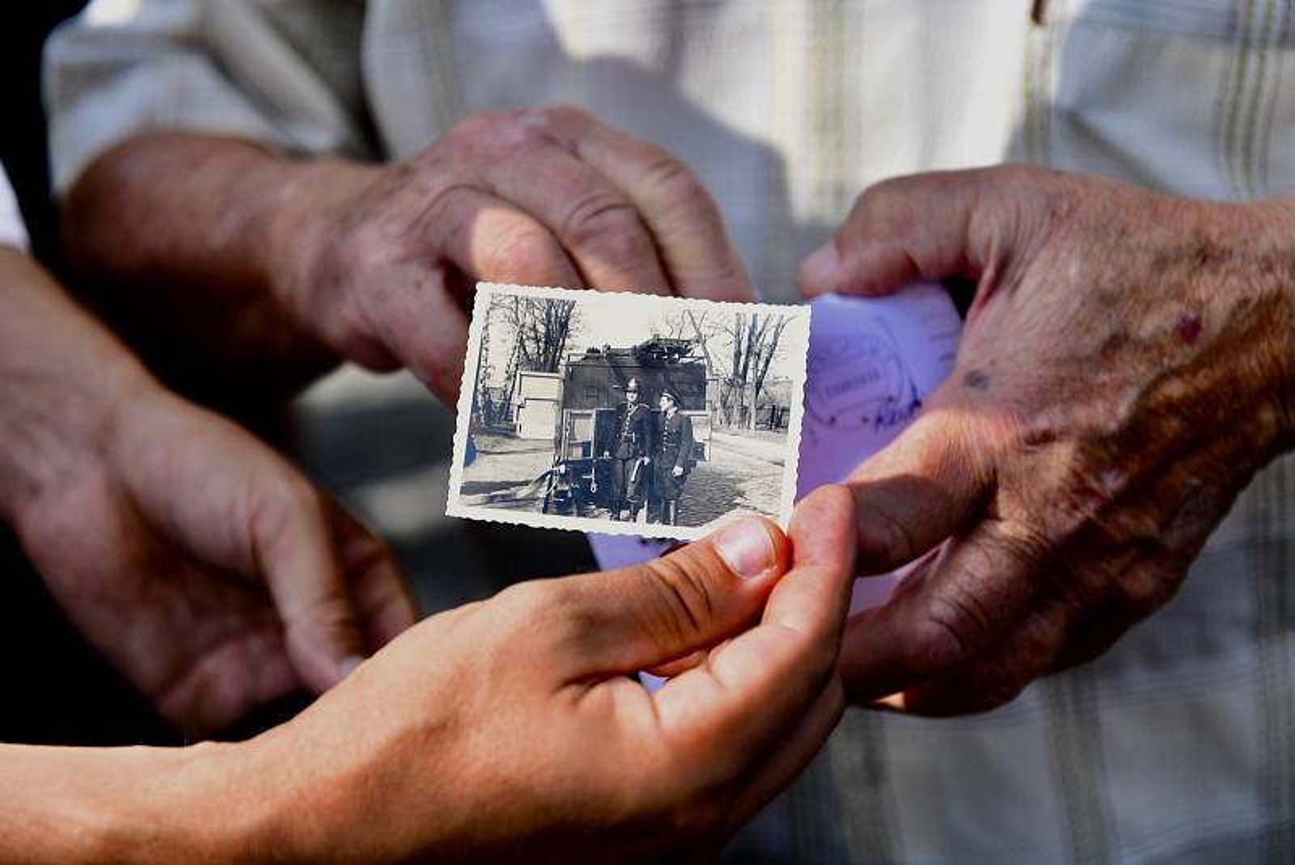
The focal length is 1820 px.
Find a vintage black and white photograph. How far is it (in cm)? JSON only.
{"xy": [628, 410], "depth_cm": 45.9}
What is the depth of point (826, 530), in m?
0.438
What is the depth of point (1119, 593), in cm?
52.8
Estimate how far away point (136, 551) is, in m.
0.601
